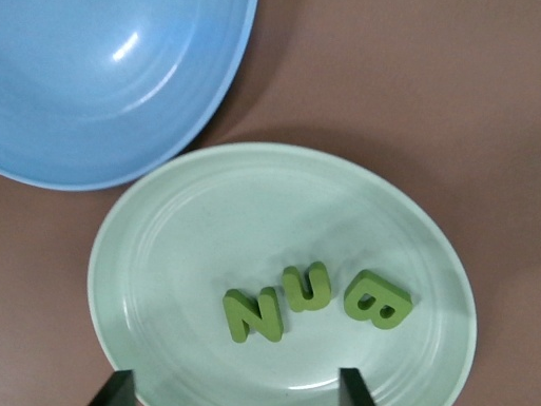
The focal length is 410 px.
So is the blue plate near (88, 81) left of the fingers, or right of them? Left.
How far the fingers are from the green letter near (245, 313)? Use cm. 6.2 cm.
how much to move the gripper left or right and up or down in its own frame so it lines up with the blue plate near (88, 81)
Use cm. 7.4 cm to the left and 12.8 cm up.
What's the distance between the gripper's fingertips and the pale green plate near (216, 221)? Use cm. 8.3 cm.
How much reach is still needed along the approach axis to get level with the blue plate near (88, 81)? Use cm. 4.8 cm.
